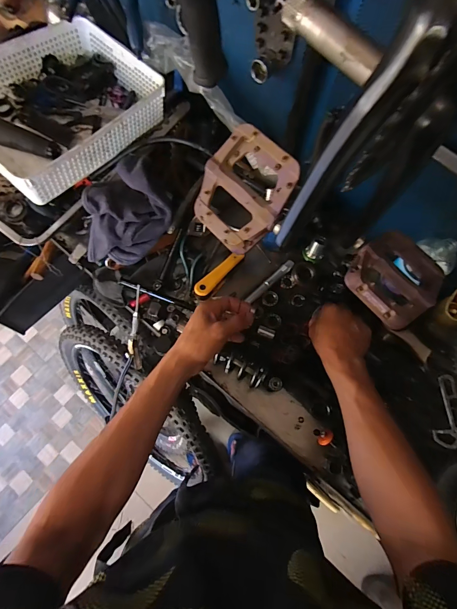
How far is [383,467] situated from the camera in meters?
0.388

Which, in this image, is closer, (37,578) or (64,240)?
(37,578)

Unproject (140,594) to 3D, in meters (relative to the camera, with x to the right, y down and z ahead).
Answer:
(-0.078, 0.259, 0.287)

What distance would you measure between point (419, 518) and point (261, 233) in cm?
33.7

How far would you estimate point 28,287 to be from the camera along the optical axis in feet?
2.505

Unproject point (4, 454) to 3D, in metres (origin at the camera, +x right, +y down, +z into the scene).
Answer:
(-0.911, 0.608, 1.307)

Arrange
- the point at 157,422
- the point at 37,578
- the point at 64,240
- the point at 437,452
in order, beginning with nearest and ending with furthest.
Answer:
the point at 37,578 < the point at 157,422 < the point at 437,452 < the point at 64,240

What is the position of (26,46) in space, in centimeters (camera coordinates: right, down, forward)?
(-36.8, -47.0, 58.7)

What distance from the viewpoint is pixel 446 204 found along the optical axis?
511mm

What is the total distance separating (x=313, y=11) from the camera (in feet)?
0.706

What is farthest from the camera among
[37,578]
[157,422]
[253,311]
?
[253,311]

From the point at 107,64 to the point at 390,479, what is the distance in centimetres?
85.7

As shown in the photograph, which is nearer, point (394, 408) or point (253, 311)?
point (253, 311)

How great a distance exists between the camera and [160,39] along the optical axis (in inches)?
22.85

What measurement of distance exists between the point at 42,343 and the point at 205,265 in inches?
45.42

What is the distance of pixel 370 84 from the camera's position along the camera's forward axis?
184 millimetres

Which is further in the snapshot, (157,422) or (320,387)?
(320,387)

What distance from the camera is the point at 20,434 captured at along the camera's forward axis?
132.6 centimetres

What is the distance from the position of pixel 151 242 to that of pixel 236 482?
1.534 feet

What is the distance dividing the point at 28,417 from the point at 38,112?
3.994 feet

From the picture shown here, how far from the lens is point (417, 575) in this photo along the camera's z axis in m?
0.298

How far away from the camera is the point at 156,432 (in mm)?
418

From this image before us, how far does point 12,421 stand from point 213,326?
1.324m
